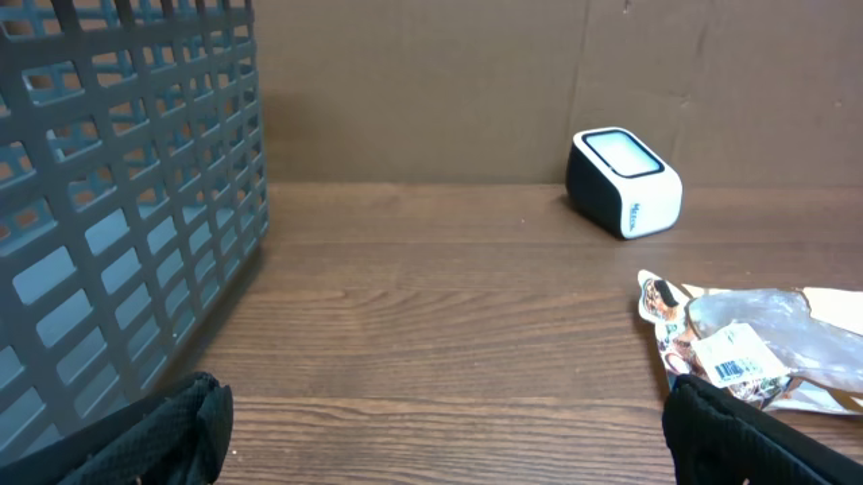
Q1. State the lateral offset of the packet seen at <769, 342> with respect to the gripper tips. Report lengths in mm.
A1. 227 millimeters right

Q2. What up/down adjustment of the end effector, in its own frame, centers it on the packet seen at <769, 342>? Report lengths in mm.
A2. 116 millimeters down

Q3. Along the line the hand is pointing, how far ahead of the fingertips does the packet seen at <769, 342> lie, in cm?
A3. 16.3 centimeters

